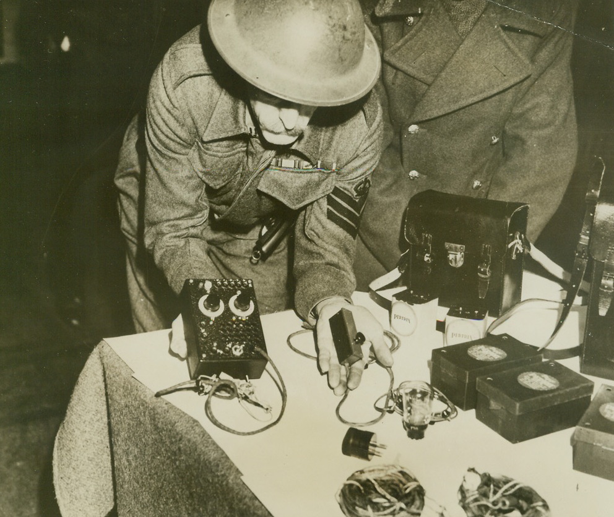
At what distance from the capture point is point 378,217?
1783 millimetres

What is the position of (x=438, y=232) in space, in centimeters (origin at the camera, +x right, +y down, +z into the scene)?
(30, -6, 133)

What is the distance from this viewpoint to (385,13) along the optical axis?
1603 mm

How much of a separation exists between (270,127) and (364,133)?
0.28 meters

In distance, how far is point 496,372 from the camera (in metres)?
0.90

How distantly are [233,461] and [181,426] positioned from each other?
0.40 feet

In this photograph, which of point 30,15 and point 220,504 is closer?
point 220,504

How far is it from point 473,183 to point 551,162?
0.23 metres

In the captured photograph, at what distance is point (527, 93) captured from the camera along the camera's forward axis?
1.66 meters

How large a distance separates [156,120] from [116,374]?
544 mm

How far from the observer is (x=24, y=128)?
4199 millimetres

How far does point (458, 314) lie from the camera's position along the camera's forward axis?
1.16 meters

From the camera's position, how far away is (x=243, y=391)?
947mm

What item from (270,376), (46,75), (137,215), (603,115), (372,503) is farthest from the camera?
(46,75)

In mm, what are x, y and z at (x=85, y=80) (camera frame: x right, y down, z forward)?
(-1346, -1086, 3504)

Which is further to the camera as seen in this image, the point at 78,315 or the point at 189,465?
the point at 78,315

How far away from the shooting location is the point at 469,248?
4.25 feet

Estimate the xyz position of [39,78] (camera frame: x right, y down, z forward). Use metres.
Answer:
(-1.79, -1.20, 3.84)

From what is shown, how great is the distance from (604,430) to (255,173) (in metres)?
0.89

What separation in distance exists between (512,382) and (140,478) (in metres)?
0.64

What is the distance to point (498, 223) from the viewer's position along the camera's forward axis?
125 centimetres

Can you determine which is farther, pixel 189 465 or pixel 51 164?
pixel 51 164

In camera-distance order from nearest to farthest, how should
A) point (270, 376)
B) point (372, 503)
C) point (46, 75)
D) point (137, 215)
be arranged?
point (372, 503) < point (270, 376) < point (137, 215) < point (46, 75)
